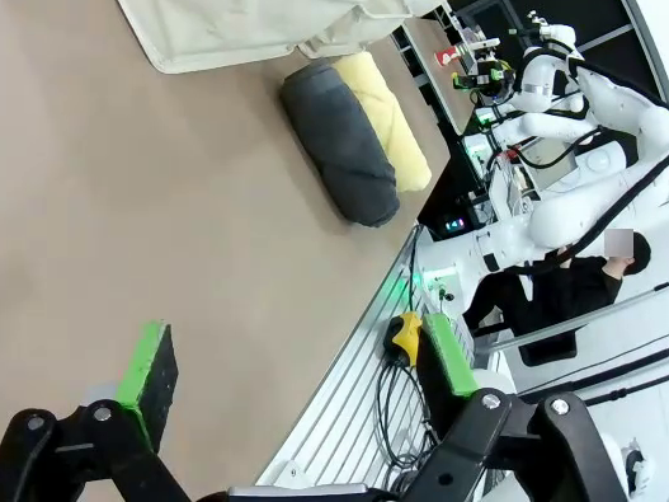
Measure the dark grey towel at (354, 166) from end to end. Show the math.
Actual size ≈ 20.4 cm
Endpoints: (302, 70), (385, 223)
Size in the image = √((385 - 302)² + (223 - 70)²) = 174 px
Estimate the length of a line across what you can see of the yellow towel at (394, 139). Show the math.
Actual size ≈ 22.0 cm
Endpoints: (351, 57), (420, 189)
Size in the image = √((420 - 351)² + (189 - 57)²) = 149 px
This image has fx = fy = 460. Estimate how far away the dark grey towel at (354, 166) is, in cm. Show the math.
Distance from the camera = focal length × actual size / size in the image = 460 × 20.4 / 174 = 53.9 cm
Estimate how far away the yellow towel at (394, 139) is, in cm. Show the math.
Distance from the camera = focal length × actual size / size in the image = 460 × 22.0 / 149 = 67.9 cm
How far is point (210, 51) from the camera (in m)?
0.42
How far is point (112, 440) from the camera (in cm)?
8.7
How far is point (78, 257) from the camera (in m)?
0.27
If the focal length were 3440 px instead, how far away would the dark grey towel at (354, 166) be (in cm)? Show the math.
Distance from the camera = focal length × actual size / size in the image = 3440 × 20.4 / 174 = 403.3 cm
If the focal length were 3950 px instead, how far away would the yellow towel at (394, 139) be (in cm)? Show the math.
Distance from the camera = focal length × actual size / size in the image = 3950 × 22.0 / 149 = 583.2 cm
